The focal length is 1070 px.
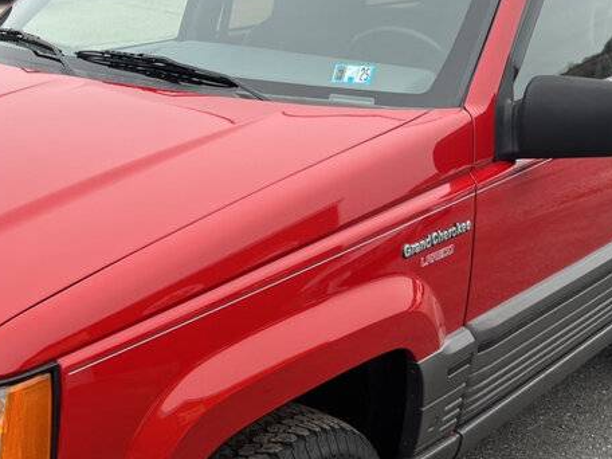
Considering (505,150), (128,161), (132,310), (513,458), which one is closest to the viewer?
(132,310)

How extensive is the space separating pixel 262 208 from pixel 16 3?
1.84 meters

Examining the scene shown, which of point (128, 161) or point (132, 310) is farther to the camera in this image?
point (128, 161)

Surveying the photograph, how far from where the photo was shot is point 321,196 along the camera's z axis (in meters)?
2.13

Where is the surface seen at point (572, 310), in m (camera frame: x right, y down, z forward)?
(0.74, 0.23, 3.14)

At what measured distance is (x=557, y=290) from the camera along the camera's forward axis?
301cm

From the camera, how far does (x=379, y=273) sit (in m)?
2.27

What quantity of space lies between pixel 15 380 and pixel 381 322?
88cm

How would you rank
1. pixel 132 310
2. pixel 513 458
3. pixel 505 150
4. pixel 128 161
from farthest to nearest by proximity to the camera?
1. pixel 513 458
2. pixel 505 150
3. pixel 128 161
4. pixel 132 310

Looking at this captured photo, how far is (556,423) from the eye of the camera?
13.3 feet

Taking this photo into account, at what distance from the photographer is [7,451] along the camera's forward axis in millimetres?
1620

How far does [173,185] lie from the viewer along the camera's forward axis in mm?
2055

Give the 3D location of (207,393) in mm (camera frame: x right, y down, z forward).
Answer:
(-172, 287, 1849)

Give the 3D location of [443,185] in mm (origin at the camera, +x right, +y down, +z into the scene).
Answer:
(301, -94, 2463)

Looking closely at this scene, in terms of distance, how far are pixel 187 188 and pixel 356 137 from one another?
0.46m

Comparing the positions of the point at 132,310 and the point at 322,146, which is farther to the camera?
the point at 322,146

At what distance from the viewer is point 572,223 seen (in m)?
3.03

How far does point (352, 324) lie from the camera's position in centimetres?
216

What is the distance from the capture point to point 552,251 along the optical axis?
2.97 metres

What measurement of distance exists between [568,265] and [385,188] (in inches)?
39.0

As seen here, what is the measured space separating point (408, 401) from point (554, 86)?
79cm

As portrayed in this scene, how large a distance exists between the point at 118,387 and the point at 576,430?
264cm

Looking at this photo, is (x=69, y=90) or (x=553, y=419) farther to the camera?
(x=553, y=419)
